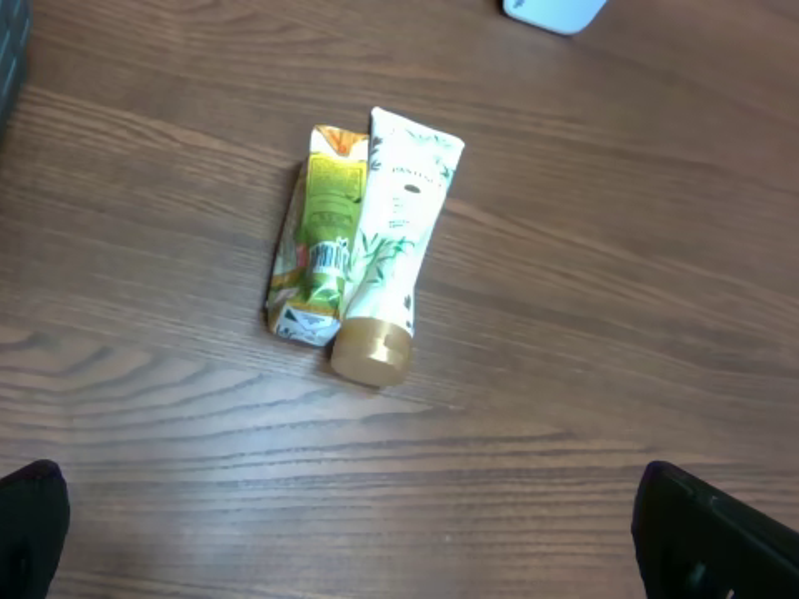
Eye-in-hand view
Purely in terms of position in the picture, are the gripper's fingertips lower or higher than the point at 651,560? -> higher
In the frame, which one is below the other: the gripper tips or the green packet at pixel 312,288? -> the gripper tips
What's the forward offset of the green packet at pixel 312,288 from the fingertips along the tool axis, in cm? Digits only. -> 20.6
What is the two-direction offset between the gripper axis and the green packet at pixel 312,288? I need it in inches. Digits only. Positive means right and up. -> [-0.6, -2.2]
